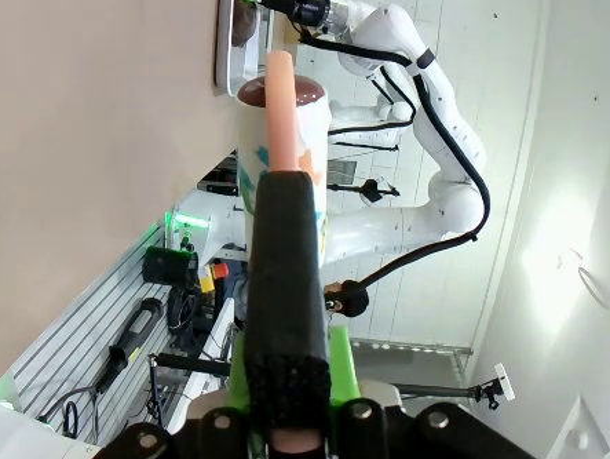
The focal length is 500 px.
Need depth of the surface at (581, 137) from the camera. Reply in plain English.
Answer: Along the camera's viewing axis, the surface at (581, 137) is 114.9 inches out.
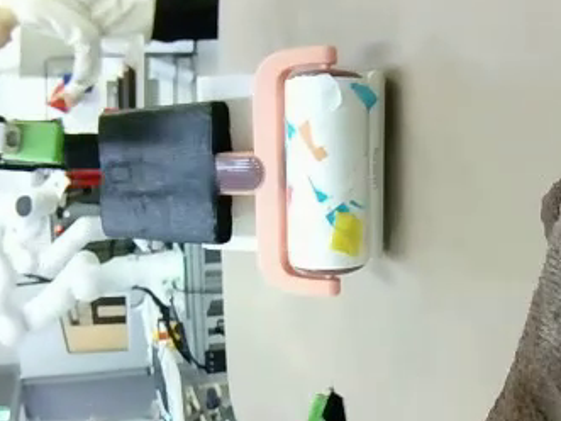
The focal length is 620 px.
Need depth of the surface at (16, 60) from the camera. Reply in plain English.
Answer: Along the camera's viewing axis, the surface at (16, 60) is 206.7 inches out.
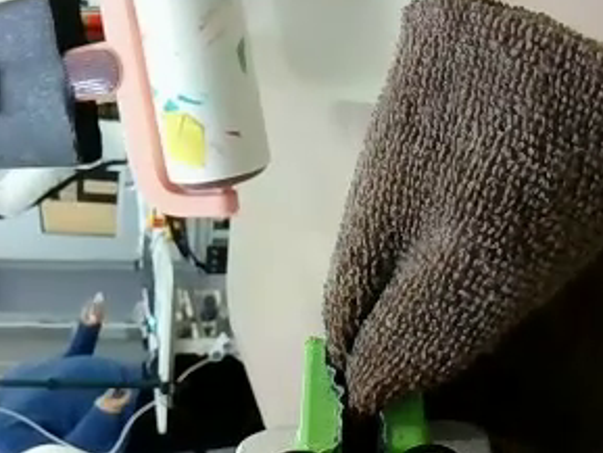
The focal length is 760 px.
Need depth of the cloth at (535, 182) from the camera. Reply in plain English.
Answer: Along the camera's viewing axis, the cloth at (535, 182) is 4.5 inches out.
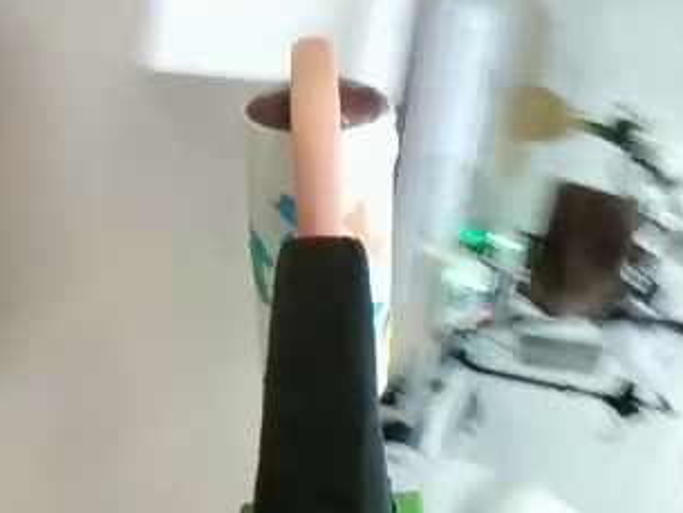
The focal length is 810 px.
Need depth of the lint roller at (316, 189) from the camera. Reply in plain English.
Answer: Along the camera's viewing axis, the lint roller at (316, 189) is 7.2 inches out.
